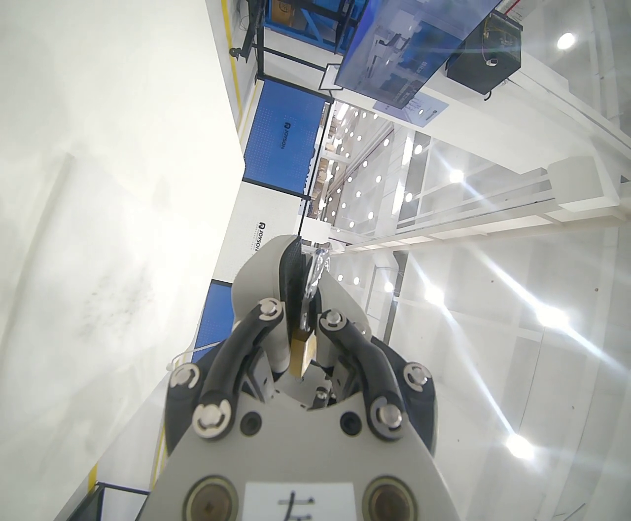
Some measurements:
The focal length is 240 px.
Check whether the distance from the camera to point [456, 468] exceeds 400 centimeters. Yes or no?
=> Yes
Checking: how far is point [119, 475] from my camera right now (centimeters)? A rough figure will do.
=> 204 centimeters
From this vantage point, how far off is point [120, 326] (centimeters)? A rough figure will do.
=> 27 centimeters
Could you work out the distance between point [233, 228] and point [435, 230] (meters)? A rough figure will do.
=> 5.87 meters
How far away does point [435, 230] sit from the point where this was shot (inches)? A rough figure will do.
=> 266 inches
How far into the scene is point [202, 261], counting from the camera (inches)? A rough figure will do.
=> 22 inches
